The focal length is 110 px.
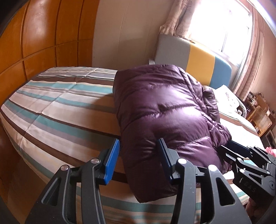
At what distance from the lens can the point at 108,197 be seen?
0.412ft

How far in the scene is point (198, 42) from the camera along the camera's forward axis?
1.027 m

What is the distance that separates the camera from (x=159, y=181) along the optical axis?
0.089 meters

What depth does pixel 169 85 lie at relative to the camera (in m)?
0.185

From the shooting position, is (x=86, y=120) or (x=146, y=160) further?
(x=86, y=120)

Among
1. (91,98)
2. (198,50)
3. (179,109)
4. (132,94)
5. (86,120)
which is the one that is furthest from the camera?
(198,50)

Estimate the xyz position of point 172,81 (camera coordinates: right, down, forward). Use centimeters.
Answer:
(6.9, -6.8, 19.7)

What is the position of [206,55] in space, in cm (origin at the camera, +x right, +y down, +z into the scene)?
(80.6, -69.9, 88.8)

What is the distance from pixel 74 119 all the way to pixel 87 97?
0.099 meters

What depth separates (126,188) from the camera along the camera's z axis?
142 mm

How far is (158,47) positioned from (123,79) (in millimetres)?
967

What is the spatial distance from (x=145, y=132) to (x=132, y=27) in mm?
1466

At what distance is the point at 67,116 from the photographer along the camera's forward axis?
0.768 feet

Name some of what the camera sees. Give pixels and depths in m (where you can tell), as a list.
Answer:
- curtained window [224,25]
- striped bed [57,103]: 0.265 m
- wooden wardrobe [43,34]
- wicker chair [260,118]
- purple quilted puffer jacket [160,110]: 0.143 m

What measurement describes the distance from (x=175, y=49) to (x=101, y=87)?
973 mm

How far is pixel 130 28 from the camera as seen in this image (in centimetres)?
103.4

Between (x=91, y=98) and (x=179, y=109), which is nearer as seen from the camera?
(x=179, y=109)

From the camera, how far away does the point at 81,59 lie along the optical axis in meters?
1.086
